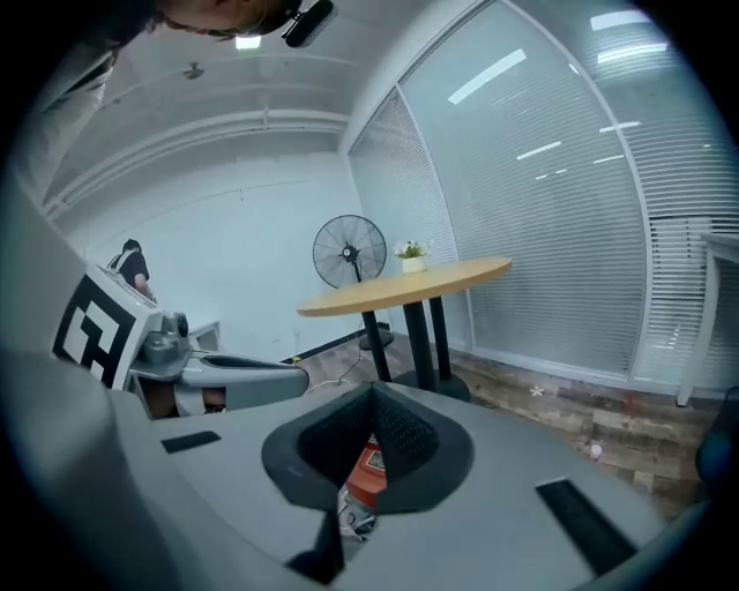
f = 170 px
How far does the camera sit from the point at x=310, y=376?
The depth is 60.8 in.

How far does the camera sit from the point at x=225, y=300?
The depth is 60.6 in.

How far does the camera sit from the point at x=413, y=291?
The depth is 14.7 in.

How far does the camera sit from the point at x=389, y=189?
The depth is 58.5 in.

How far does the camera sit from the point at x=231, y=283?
The depth is 61.6 in.

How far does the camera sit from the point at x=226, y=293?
The depth is 60.8 in.

